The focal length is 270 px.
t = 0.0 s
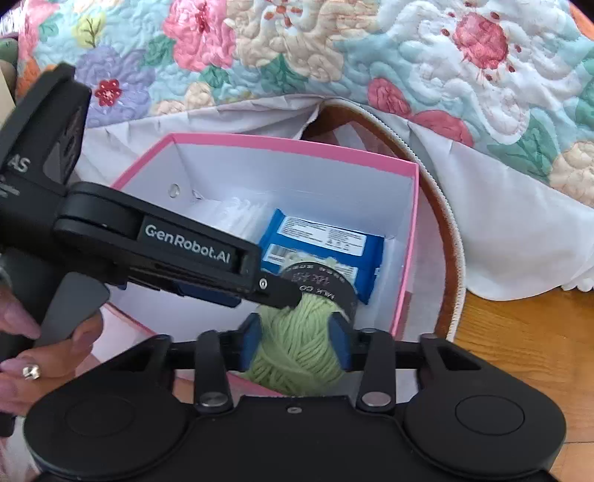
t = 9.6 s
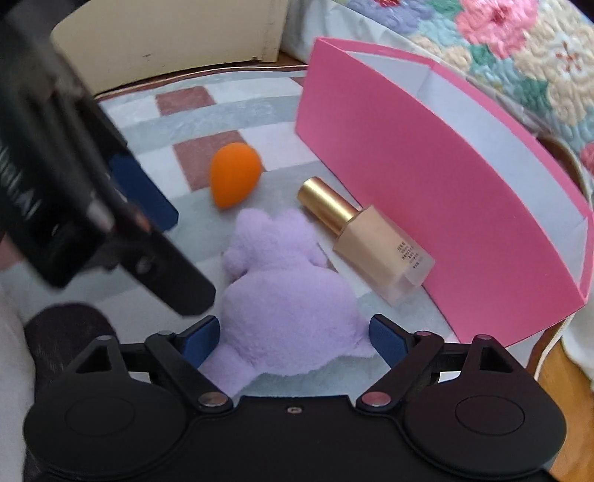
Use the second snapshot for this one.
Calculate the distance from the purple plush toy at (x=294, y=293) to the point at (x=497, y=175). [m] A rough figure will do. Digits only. 0.13
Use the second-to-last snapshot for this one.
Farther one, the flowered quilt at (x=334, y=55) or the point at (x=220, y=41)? point at (x=220, y=41)
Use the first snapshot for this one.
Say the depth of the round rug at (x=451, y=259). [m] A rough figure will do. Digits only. 0.24
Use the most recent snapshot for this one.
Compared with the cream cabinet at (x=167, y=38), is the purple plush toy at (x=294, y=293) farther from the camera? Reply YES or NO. NO.
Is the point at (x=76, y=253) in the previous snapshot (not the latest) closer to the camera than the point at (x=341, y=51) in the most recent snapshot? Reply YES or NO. YES.
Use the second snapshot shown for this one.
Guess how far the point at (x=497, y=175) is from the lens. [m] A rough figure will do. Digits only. 0.12
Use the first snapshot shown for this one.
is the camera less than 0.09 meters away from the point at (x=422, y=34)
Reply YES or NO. NO.
